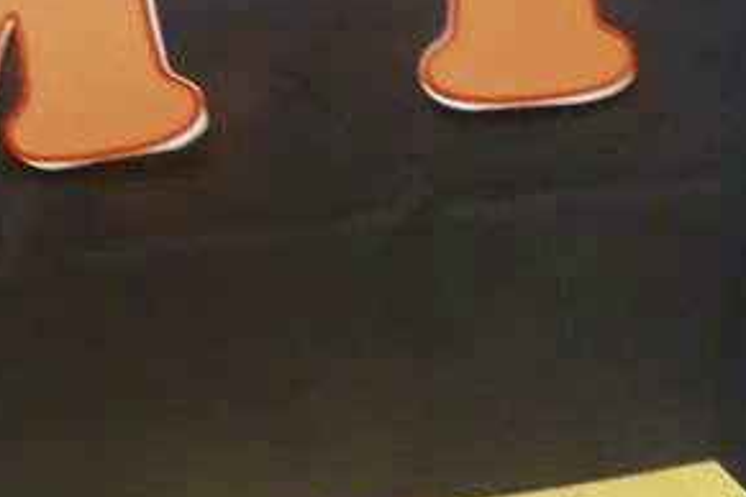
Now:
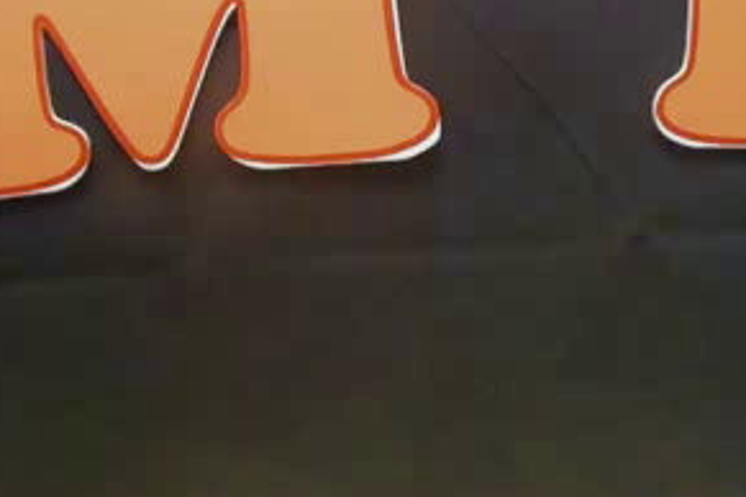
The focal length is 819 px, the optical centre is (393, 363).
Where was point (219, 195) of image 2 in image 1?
[21, 197]
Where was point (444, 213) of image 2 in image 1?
[232, 197]
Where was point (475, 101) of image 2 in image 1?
[244, 86]
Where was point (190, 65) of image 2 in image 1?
out of view
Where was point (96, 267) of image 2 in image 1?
out of view
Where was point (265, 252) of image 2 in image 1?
[69, 246]
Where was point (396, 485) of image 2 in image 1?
[227, 463]
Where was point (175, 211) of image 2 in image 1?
out of view
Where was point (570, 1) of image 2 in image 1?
out of view
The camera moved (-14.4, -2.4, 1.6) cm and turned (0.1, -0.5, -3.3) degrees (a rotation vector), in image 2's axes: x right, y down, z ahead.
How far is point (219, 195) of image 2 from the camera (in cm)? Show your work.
Same point in image 1: (21, 197)
Lens distortion: too large to triangulate
Estimated depth ≈ 54.8 cm
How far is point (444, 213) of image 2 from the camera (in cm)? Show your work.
Same point in image 1: (232, 197)
Lens distortion: too large to triangulate
Estimated depth ≈ 56.9 cm
